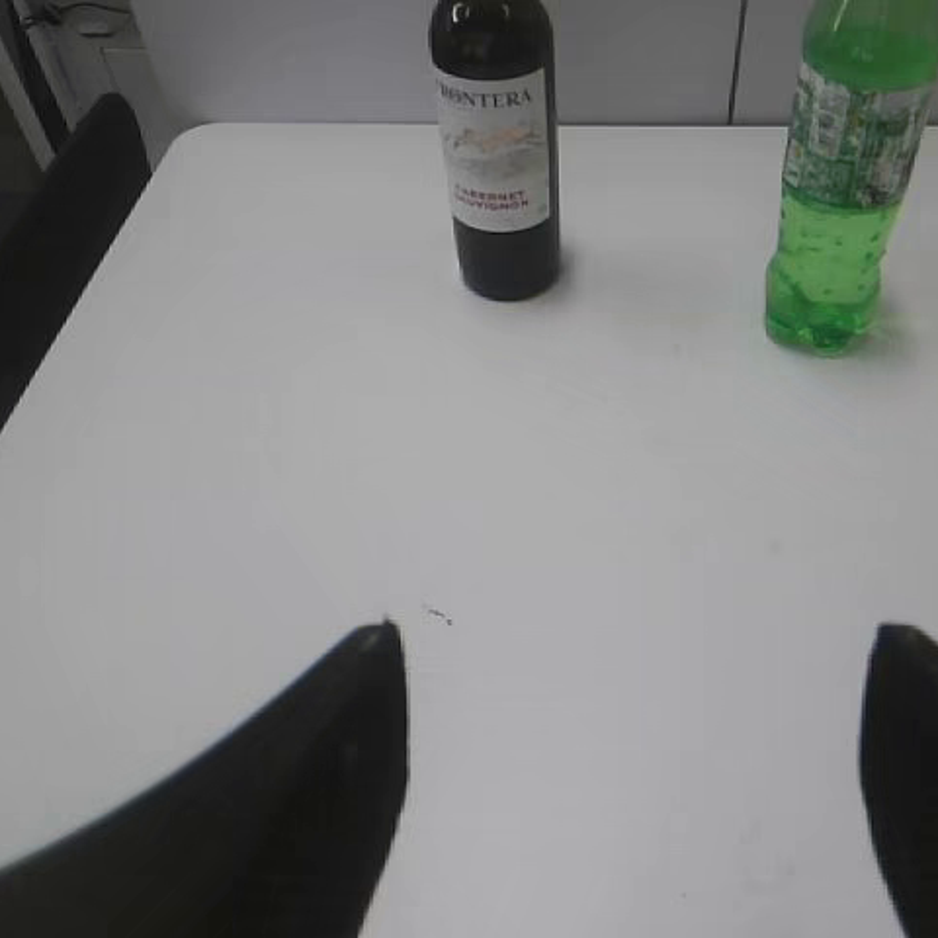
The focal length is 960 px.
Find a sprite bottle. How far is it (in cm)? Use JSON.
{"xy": [874, 53], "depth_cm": 40.3}
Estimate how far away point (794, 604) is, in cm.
41.8
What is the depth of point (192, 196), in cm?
62.4
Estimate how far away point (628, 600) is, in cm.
41.7
